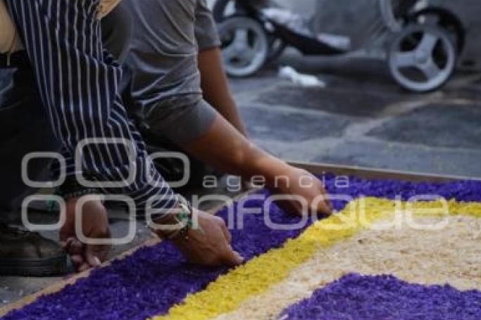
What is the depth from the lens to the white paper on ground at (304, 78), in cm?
443.0
